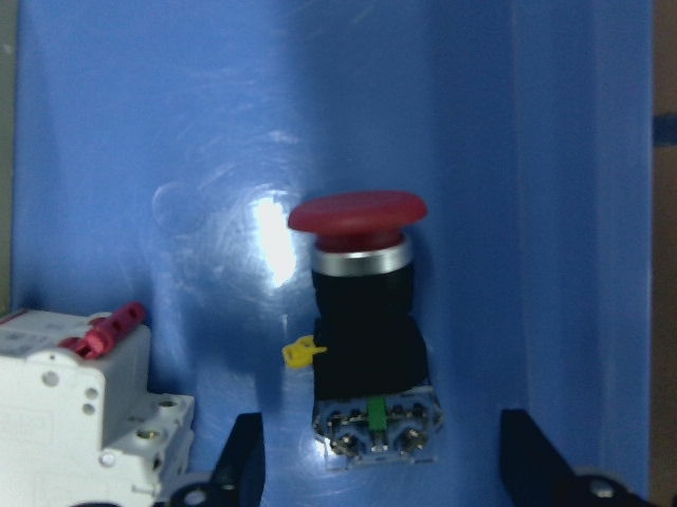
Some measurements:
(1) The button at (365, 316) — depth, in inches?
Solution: About 5.2 in.
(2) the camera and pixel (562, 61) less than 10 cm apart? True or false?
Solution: False.
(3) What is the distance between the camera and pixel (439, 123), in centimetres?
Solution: About 14.7 cm.
